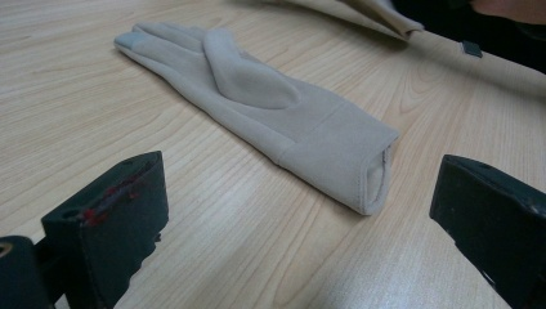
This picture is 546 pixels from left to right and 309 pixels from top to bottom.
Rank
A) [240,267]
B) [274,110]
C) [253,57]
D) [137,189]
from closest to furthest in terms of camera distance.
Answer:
[137,189] → [240,267] → [274,110] → [253,57]

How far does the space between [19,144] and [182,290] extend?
126 millimetres

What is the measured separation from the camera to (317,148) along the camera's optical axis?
176 millimetres

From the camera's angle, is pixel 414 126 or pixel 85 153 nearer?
pixel 85 153

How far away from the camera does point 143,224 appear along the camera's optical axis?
0.246ft

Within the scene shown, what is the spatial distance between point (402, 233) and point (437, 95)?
0.172 m

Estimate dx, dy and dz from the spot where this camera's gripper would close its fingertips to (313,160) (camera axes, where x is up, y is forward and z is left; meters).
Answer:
(0.004, 0.055, -0.015)

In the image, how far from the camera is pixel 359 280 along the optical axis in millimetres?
128

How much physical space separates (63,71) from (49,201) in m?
0.122

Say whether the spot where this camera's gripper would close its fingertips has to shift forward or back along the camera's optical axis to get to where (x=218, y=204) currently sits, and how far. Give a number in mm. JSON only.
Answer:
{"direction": "forward", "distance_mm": 32}

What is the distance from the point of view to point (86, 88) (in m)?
0.196

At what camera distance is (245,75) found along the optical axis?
200 mm

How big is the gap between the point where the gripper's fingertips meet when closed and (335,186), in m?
0.050

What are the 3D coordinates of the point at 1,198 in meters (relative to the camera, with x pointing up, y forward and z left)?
(-0.021, 0.130, 0.127)

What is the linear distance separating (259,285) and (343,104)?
0.461ft

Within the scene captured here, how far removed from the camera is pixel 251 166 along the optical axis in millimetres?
167

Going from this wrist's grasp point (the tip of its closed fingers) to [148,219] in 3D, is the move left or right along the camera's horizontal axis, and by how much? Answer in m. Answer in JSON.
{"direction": "left", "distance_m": 0.044}

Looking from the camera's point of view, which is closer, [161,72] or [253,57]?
[161,72]

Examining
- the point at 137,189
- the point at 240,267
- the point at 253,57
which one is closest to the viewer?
the point at 137,189

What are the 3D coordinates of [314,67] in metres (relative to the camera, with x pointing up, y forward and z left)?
(0.084, 0.268, -0.040)

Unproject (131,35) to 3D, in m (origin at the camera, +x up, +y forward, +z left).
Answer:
(0.100, 0.232, 0.118)

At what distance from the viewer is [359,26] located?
1.197 feet

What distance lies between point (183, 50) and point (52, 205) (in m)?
0.146

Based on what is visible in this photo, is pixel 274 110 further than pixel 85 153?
Yes

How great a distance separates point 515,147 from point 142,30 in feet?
1.060

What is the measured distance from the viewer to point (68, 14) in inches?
10.73

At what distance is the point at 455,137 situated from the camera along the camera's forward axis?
219 mm
